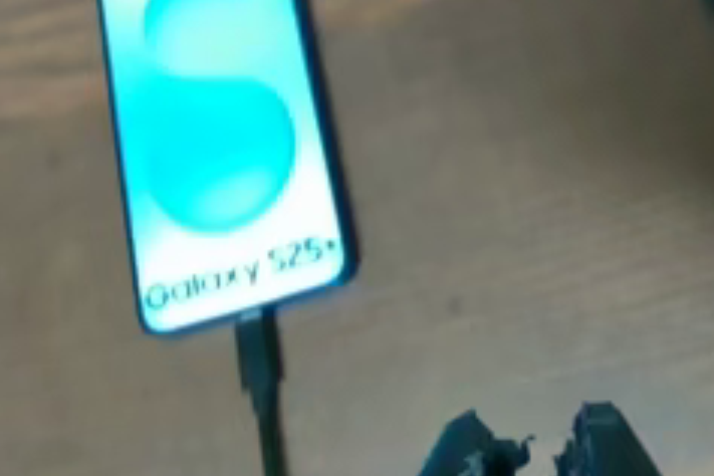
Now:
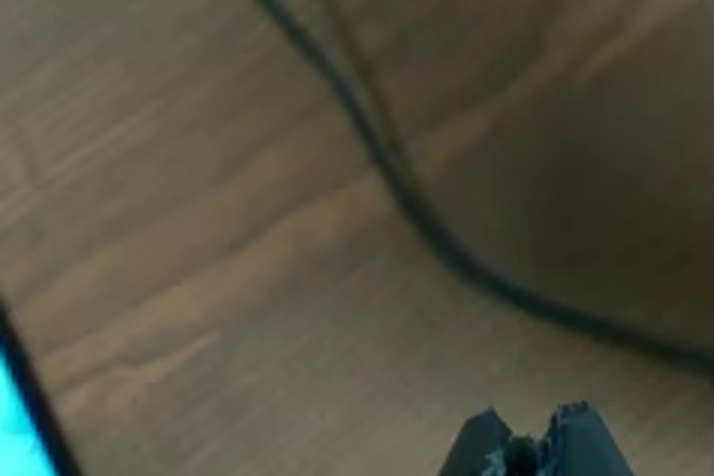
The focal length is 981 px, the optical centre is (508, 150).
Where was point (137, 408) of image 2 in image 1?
[384, 24]
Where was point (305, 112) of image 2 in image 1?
out of view
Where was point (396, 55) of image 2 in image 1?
out of view
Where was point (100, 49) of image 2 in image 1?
out of view
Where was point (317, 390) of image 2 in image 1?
[547, 58]
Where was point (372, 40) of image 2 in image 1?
out of view
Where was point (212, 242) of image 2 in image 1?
out of view
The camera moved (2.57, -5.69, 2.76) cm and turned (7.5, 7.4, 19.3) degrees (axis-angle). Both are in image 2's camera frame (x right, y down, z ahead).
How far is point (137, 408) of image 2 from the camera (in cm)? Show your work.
Same point in image 1: (384, 24)
Lens distortion: small
Corrected for the turn = (384, 24) rotated by (-7.5, -7.4, -19.3) degrees = (241, 220)
Disparity in y = 220 - 408 = -188 px
Pixels from centre = 220 - 150 = 70 px
Depth = (focal length · move down - pixels from centre · move ahead) / disparity = (981 · (-5.69) - 70 · 2.76) / (-188) = (-5581.89 - 193.2) / (-188) = -5775.09 / (-188) = 30.7 cm
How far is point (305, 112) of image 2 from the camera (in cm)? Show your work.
Same point in image 1: out of view, so can't triangulate
Depth ≈ 33.1 cm
